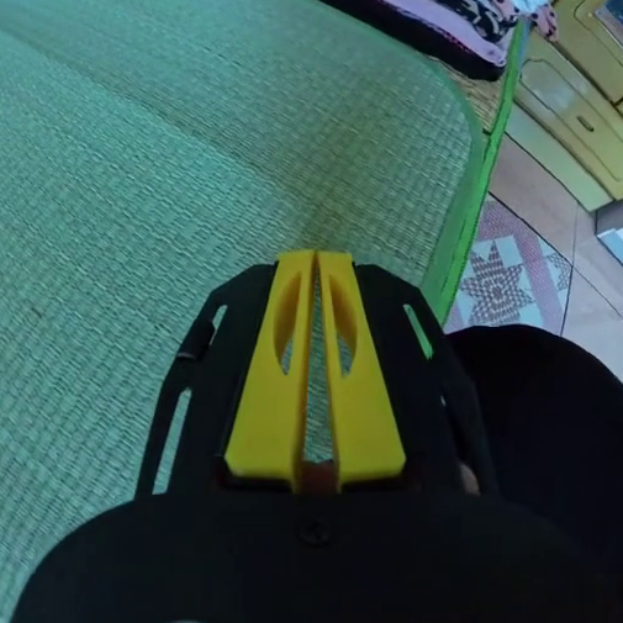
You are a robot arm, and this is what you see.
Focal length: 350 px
Q1. Is point (418, 96) nearer to the point the photo was taken from than point (40, 284)?
A1. No.

Q2. How far does point (40, 284) sit from point (206, 77)? Use metres.
A2. 0.160 meters.

Q3. Find the depth of point (415, 554). Use metres.
A3. 0.047 meters.

Q4. In the actual world, point (178, 265) is how far from point (73, 133)? Use metres.
A4. 0.109 meters.

Q5. Could you estimate how far point (178, 265) is from the camera? Use metres.
A5. 0.160 meters.

